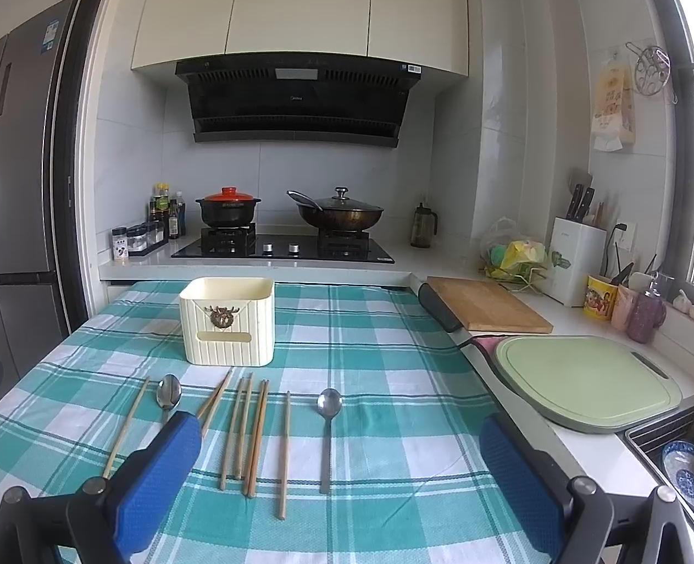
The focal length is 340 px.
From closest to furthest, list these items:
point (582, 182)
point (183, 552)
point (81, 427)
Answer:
point (183, 552) < point (81, 427) < point (582, 182)

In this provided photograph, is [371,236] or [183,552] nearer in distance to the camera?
[183,552]

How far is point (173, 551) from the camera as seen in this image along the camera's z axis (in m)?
0.21

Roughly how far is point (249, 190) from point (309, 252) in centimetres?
52.8

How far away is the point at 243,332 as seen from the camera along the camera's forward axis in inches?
21.35

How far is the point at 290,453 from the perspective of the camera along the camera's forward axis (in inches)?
14.85

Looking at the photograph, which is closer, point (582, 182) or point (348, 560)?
point (348, 560)

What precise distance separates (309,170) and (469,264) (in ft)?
2.66

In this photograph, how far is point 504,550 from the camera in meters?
0.24

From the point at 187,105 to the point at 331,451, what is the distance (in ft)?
5.15

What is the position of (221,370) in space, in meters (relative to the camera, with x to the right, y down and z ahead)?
(-0.218, 0.150, 0.543)

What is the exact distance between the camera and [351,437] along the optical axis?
416 mm

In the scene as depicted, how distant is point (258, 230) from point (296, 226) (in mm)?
177

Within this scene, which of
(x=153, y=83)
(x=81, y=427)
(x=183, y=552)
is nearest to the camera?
(x=183, y=552)

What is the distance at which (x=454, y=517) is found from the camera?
0.944 ft

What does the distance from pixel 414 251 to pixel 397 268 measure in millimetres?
334

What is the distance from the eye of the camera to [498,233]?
1.03 m

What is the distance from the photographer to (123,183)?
1036 millimetres

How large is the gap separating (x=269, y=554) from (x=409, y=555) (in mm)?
136

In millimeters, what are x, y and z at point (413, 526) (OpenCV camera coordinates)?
(72, 252, 279)

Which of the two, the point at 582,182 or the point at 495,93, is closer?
the point at 582,182

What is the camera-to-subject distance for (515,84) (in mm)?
951

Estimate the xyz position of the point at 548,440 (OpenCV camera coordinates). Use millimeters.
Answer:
(261, 196, 342)
